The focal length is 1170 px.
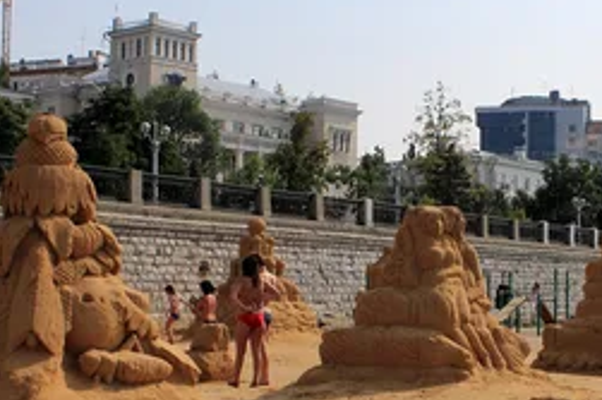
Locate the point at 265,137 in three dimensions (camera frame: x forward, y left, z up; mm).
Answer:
(79784, 2331, 4144)

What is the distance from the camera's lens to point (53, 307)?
8783 mm

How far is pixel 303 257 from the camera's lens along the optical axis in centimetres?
3030

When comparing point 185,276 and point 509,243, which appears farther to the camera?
point 509,243

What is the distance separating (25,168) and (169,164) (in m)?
44.9

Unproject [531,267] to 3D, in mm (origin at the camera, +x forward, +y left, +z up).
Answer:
(39741, -7929, -2301)

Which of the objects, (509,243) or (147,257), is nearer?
(147,257)

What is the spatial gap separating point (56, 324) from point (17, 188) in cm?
114

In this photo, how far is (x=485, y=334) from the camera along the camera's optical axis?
1275 centimetres

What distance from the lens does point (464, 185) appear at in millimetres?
48768

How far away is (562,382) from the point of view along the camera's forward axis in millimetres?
13455

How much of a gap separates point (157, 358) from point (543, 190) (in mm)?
55491

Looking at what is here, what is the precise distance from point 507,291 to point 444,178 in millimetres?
15720

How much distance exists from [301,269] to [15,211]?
21.1 m

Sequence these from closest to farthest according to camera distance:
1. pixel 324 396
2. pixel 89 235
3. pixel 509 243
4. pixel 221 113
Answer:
pixel 89 235 → pixel 324 396 → pixel 509 243 → pixel 221 113

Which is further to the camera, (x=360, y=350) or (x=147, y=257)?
(x=147, y=257)

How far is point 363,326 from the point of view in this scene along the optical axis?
1270 centimetres

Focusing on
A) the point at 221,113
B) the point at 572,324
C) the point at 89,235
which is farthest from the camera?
the point at 221,113

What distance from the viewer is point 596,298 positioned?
15510 millimetres

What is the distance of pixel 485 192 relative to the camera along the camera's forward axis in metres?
52.8

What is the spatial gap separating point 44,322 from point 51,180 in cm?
113

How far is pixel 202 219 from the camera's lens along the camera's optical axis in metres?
27.7

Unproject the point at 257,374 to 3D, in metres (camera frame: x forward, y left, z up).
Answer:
(12.93, 0.47, -1.93)
